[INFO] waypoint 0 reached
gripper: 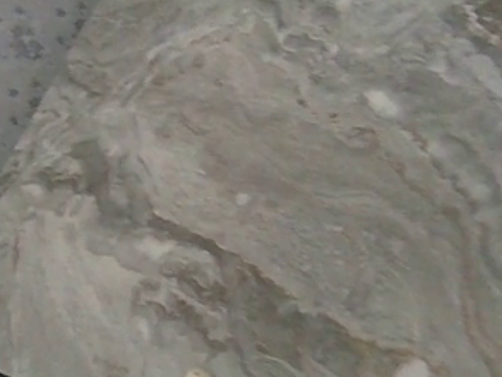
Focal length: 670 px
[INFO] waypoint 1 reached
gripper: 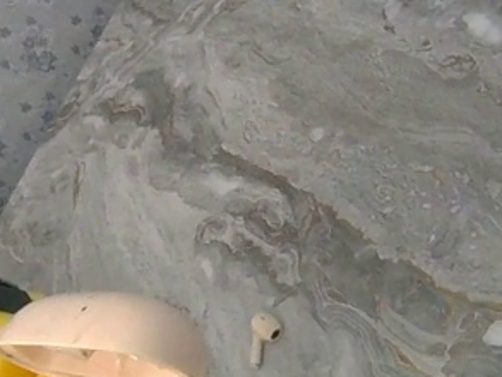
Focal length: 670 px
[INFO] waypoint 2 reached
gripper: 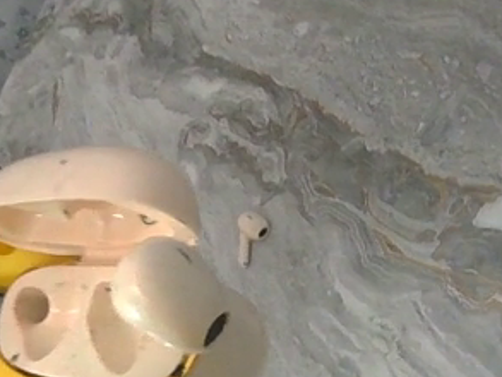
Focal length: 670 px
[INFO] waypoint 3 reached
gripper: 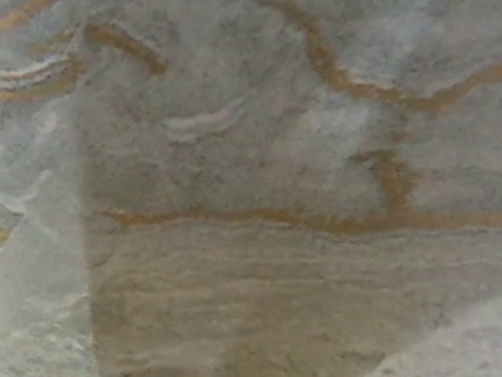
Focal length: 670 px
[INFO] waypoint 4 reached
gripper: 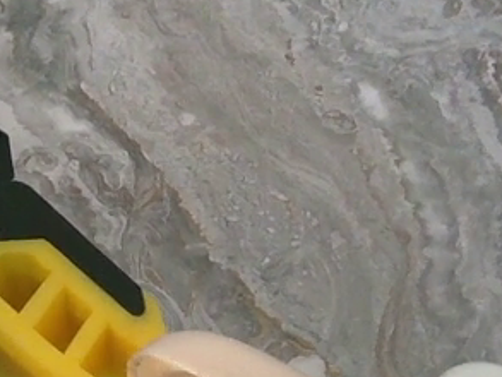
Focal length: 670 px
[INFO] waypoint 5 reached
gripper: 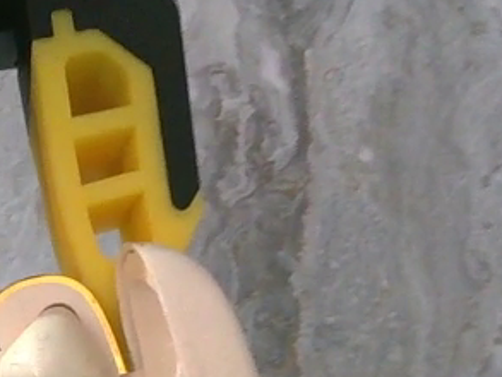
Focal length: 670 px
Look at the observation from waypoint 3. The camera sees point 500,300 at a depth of 3 in.
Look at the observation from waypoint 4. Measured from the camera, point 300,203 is 15 in away.
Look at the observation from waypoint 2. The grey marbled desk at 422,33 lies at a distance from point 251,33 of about 5 in.
